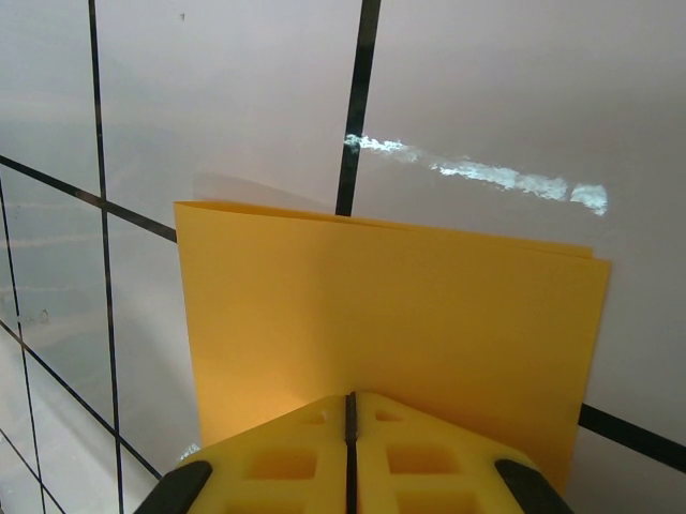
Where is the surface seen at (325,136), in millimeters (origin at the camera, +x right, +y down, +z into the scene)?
(-3, -25, 85)

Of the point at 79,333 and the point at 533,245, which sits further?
the point at 79,333

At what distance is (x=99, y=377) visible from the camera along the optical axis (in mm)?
177

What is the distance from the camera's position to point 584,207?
0.061 m

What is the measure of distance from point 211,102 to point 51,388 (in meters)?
0.193

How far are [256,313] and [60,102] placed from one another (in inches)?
4.45

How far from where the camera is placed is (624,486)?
6.6cm

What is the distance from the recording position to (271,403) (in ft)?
0.364

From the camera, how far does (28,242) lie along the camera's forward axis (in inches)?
7.62

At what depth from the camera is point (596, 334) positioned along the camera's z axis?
6.4 centimetres

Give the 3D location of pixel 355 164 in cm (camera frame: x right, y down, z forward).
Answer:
(0.2, -1.9, 8.2)

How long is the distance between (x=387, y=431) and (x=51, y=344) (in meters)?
0.197

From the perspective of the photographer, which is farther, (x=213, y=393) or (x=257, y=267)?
(x=213, y=393)

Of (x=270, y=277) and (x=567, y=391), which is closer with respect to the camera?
(x=567, y=391)

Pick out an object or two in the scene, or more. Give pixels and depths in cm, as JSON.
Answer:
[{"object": "flat folded sheet", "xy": [386, 311], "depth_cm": 8.4}]

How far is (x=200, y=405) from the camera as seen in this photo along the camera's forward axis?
0.430 ft

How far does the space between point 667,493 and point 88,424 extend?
0.217 m

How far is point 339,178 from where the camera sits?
0.280ft
